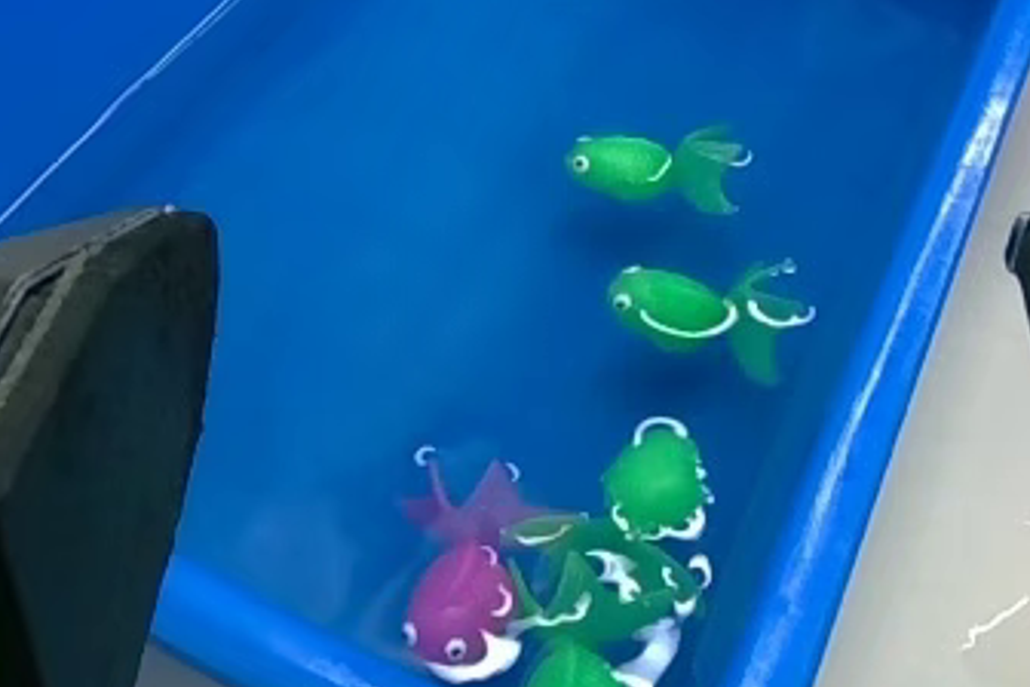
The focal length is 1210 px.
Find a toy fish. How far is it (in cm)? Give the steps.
Position in the image: (626, 170)
Endpoints: (571, 171), (728, 171)
Size in pixels = 728 − 571 = 157 px
Real size ≈ 3.6 cm
Depth = focal length × real size ÷ size in pixels = 1210 × 3.6 ÷ 157 = 27.7 cm
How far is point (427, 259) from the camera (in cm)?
26.6
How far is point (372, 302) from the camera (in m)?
0.26
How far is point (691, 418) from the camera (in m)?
0.24
